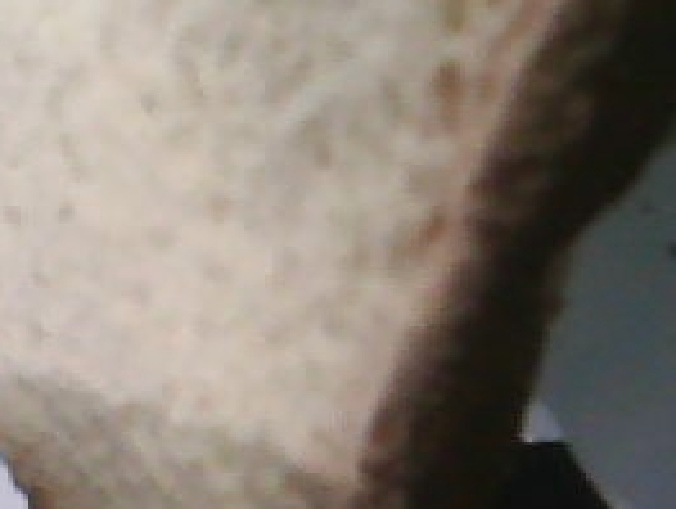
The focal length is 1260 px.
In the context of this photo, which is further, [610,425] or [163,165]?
[610,425]

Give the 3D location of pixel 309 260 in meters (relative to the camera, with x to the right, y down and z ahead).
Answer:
(-0.002, 0.000, 0.080)

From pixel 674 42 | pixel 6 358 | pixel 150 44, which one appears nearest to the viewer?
pixel 674 42

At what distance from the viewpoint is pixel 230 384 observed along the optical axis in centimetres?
8.9

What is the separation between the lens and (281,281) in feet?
0.271

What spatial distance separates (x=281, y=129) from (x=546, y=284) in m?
0.019

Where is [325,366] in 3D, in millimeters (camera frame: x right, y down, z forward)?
(-1, 7, 82)

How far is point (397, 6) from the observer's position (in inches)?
2.75

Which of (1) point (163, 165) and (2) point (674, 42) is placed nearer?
(2) point (674, 42)

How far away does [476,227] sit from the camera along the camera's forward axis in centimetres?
7.1

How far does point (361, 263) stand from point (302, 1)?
0.016 m

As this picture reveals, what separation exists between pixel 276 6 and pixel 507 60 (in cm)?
1.7

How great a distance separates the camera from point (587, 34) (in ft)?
0.209

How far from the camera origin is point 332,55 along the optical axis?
0.244ft

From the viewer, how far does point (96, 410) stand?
0.339ft

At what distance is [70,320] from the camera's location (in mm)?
103

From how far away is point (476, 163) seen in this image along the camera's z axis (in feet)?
0.227

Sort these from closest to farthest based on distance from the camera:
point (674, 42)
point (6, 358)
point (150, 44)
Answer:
point (674, 42), point (150, 44), point (6, 358)

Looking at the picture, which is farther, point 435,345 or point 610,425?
point 610,425

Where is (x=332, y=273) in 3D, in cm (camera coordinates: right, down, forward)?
(0.0, 0.1, 7.9)

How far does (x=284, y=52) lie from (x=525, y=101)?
0.017 m

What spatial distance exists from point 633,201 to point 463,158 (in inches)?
1.87
